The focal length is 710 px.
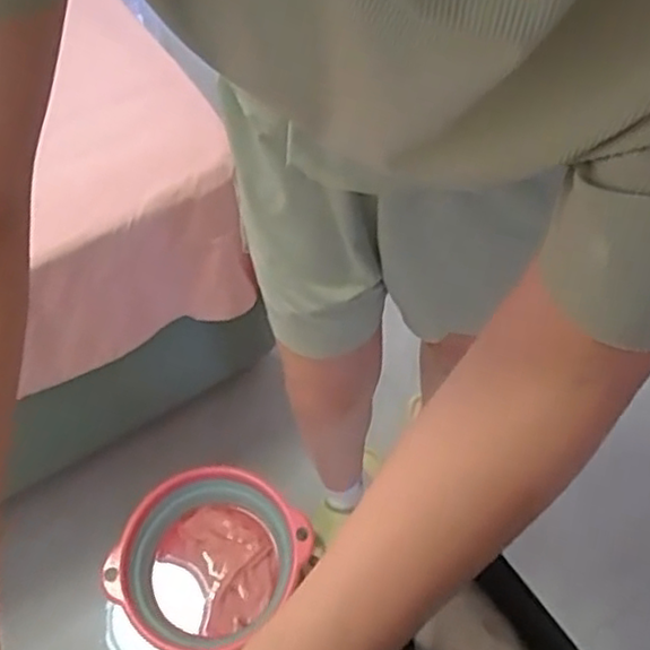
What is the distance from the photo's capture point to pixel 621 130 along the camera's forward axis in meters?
0.248

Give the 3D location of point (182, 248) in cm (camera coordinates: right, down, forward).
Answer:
(-18.8, -10.2, 93.2)

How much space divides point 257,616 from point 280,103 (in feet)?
3.027

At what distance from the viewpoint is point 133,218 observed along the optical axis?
880 mm

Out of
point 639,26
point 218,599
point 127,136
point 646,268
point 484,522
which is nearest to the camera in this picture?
point 639,26

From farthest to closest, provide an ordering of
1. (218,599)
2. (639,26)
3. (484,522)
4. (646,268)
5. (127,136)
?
(218,599)
(127,136)
(484,522)
(646,268)
(639,26)

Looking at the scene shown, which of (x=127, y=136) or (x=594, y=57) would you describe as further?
(x=127, y=136)

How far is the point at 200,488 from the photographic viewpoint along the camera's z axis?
3.905 ft

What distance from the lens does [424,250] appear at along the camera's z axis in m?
0.630

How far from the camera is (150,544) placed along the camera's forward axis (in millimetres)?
1147

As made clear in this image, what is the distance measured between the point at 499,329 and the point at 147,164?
0.669m

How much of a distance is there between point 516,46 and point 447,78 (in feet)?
0.122

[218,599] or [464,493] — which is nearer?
[464,493]

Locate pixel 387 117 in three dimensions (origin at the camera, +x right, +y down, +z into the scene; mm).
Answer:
(28, -94, 318)

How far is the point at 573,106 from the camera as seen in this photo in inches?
9.74

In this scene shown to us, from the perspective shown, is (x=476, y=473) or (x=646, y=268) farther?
(x=476, y=473)

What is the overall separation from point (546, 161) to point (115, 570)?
99.0 cm

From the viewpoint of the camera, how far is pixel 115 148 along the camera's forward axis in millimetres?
865

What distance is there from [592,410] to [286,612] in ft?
0.526

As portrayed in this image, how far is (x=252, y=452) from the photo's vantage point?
5.184 ft

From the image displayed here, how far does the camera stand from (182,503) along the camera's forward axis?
3.862 feet

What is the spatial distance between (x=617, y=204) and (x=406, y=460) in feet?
0.478

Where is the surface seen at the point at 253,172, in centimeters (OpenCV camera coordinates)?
(-6.3, -13.5, 62.2)
